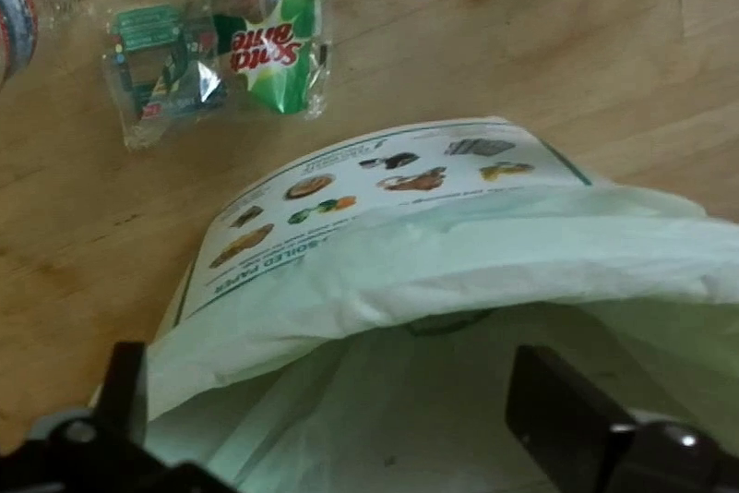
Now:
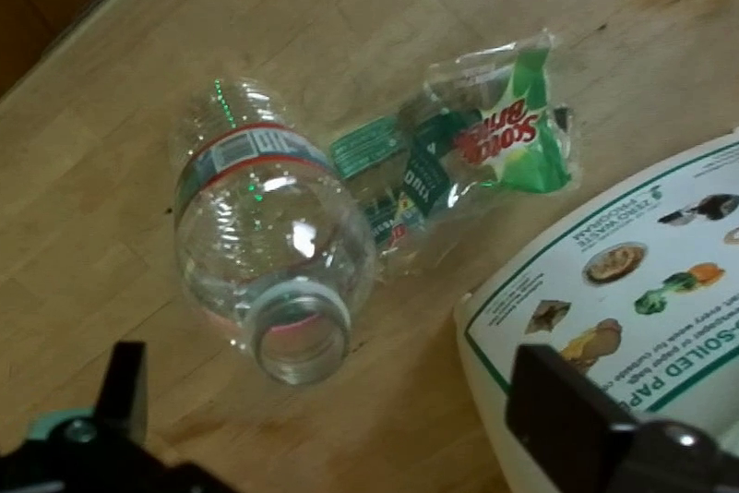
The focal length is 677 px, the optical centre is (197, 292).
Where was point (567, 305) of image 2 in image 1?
[261, 211]
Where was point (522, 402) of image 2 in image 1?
on the gripper
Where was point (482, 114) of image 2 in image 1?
[248, 26]
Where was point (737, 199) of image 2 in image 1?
[414, 158]
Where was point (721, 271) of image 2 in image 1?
[353, 203]
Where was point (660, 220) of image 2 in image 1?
[360, 162]
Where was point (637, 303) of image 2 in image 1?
[293, 215]
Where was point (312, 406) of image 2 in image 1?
[84, 261]
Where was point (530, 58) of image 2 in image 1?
out of view
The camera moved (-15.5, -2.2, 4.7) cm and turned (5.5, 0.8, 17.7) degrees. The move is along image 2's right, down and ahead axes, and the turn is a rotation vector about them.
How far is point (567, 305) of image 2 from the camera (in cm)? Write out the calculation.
Match in image 1: (261, 211)
Lens distortion: small
Without the rotation = (261, 211) rotated by (-5.5, -0.8, -17.7) degrees = (234, 261)
Shift in x = 234 - 567 = -333 px
Pixels from centre = 234 - 197 = 37 px
Depth = (focal length * move right - pixels from centre * move ahead) / shift = (677 * (-15.5) - 37 * 4.7) / (-333) = (-10493.5 - 173.9) / (-333) = -10667.4 / (-333) = 32.0 cm
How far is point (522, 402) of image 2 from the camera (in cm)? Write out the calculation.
Match in image 1: it moves with the camera, so can't triangulate
Depth ≈ 15.3 cm
